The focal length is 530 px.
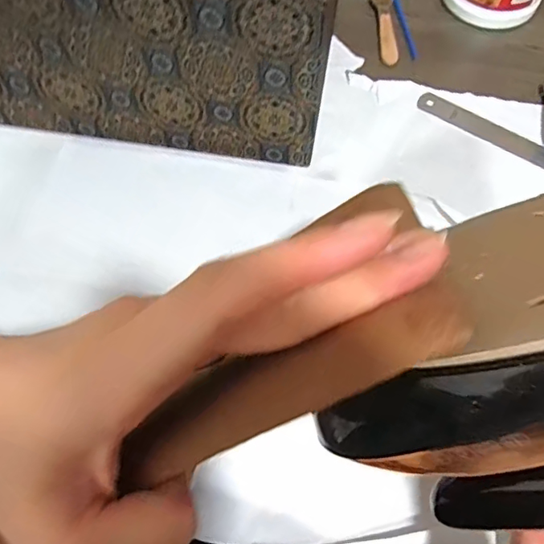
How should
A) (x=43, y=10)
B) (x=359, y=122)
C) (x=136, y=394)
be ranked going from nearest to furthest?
1. (x=136, y=394)
2. (x=43, y=10)
3. (x=359, y=122)

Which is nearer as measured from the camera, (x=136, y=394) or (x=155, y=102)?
(x=136, y=394)

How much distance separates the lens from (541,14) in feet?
2.106

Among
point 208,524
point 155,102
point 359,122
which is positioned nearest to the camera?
point 208,524

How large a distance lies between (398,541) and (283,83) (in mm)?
368

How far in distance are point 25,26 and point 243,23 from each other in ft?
0.588

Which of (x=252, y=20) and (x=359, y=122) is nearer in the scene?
(x=252, y=20)

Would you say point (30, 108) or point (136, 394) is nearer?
point (136, 394)

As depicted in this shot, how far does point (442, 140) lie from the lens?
0.556 metres

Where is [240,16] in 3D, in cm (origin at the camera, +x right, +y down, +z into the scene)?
(-2.2, -18.5, 39.9)

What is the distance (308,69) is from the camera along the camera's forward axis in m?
0.433

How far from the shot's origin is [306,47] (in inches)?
16.28

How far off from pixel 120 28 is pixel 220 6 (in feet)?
0.286

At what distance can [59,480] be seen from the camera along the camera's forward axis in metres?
0.150

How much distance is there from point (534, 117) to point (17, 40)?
1.639 ft

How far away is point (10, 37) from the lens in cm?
45.4

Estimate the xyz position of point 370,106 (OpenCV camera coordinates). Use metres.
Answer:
(0.106, -0.175, 0.573)

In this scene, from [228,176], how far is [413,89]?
0.225 metres

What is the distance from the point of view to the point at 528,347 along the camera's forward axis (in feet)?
0.500

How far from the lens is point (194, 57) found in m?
0.440

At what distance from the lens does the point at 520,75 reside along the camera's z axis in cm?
60.7

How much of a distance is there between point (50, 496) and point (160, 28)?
1.211ft

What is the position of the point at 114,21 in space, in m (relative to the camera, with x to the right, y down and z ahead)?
(-0.119, -0.190, 0.422)
